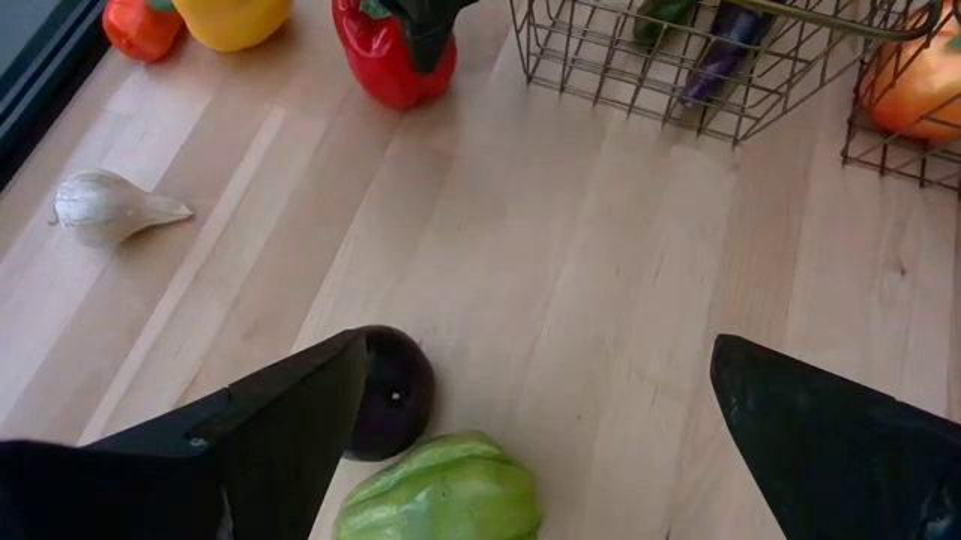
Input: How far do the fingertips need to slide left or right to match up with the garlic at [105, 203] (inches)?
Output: 9.0 inches left, more or less.
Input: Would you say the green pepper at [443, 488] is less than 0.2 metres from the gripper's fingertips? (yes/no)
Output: Yes.
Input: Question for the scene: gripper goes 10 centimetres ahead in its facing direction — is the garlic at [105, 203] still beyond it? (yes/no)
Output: Yes.
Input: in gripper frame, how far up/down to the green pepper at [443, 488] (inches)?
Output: Move the gripper 4.3 inches down.
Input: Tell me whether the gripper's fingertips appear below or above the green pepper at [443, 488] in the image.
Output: In the image, the gripper's fingertips are above the green pepper at [443, 488].
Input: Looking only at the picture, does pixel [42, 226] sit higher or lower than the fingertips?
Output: Pixel [42, 226] is higher in the picture.
